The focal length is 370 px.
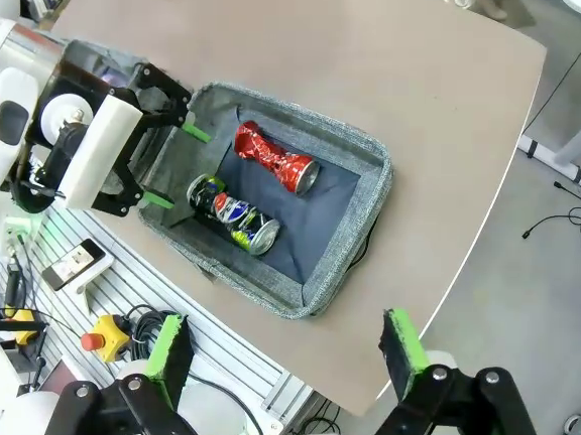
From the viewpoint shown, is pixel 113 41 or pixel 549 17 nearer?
pixel 113 41

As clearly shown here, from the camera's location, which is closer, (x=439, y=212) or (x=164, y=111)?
(x=164, y=111)

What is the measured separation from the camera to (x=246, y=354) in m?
0.625

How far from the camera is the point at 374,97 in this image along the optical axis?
48.4 centimetres

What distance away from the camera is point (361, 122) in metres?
0.484

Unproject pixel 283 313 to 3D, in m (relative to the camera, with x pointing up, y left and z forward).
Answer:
(-0.105, 0.007, 0.387)

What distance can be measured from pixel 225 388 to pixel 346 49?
616mm

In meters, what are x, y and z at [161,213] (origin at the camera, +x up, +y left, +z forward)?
(0.005, 0.188, 0.509)

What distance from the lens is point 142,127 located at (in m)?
0.298

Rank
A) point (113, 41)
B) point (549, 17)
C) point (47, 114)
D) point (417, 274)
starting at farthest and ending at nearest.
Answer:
point (549, 17) > point (113, 41) > point (417, 274) > point (47, 114)

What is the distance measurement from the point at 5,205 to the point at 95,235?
0.330m

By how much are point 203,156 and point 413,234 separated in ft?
1.063

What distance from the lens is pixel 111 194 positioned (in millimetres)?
313

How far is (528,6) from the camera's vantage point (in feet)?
3.944

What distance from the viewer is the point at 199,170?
1.773ft

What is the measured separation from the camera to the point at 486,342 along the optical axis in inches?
43.57

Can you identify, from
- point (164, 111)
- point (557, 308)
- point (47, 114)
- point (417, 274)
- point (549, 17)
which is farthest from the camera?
point (549, 17)

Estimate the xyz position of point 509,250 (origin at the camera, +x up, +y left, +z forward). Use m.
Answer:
(-0.116, -0.783, 1.133)

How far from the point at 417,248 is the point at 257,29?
44.1 centimetres

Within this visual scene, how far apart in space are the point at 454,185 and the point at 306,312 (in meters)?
0.244

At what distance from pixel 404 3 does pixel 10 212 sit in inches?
42.18

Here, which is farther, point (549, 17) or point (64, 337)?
point (549, 17)

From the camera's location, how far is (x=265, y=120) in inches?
20.36
